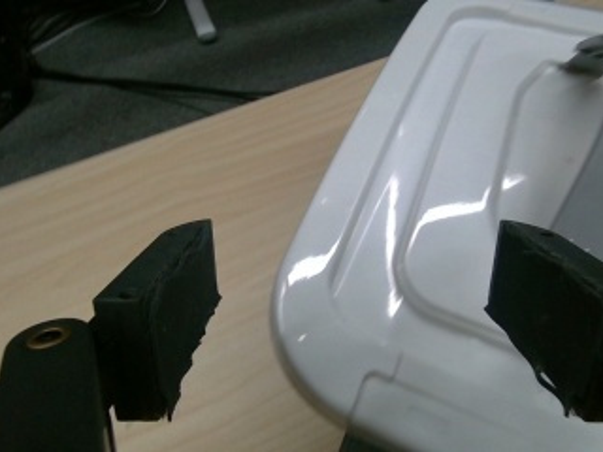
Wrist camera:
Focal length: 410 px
- Is the spot at (x=264, y=193) further away from the camera than the spot at (x=127, y=353)? Reply YES or NO.
- YES
- Can you tell if the spot at (x=164, y=102) is more than 0.59 m away from the camera? Reply YES or NO.
- YES
- distance from camera to the spot at (x=6, y=48)? No need to be exact.
- Estimated at 1.4 m.
